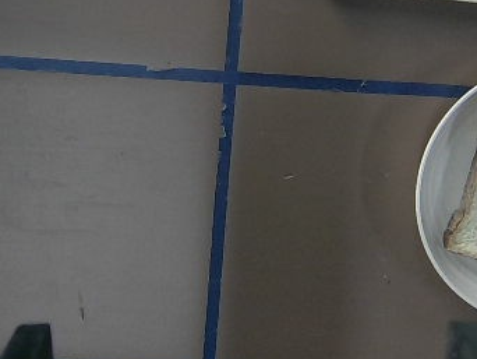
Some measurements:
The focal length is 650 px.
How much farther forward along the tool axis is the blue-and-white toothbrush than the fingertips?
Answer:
blue-and-white toothbrush not visible
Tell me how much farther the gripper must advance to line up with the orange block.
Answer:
orange block not found
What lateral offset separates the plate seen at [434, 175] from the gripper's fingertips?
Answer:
165 mm to the right
